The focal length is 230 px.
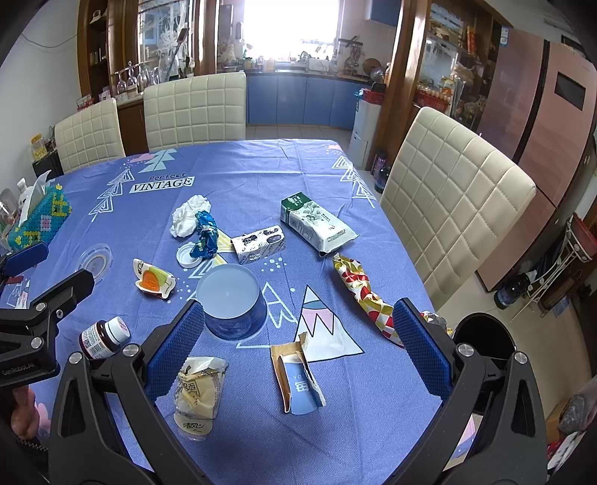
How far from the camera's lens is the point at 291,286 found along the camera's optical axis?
29.9 centimetres

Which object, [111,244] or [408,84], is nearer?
[111,244]

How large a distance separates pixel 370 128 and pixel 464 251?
1850mm

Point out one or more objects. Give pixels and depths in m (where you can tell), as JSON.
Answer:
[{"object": "upturned blue bowl", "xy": [233, 299], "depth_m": 0.226}, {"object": "torn blue-brown carton", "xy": [299, 381], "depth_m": 0.210}, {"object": "black trash bin", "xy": [485, 340]}, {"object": "red-yellow wrapper", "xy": [364, 295], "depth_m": 0.254}]

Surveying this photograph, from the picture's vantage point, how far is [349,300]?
28.9 cm

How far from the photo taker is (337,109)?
2.774 m

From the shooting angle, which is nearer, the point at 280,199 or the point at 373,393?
the point at 373,393

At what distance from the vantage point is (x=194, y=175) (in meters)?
0.474

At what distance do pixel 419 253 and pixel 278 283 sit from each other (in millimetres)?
418

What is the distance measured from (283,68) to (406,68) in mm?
1965

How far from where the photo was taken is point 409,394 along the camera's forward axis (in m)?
0.200

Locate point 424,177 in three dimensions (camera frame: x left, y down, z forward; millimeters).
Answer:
(-322, -160, 508)

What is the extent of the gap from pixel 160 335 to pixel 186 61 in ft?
6.022

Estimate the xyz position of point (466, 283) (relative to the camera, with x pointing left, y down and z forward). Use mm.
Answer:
(-1142, 295, 1235)

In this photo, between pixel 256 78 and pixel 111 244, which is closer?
pixel 111 244

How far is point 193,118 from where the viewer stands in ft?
2.199

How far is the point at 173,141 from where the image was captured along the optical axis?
0.706 m

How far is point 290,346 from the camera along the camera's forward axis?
0.240 metres
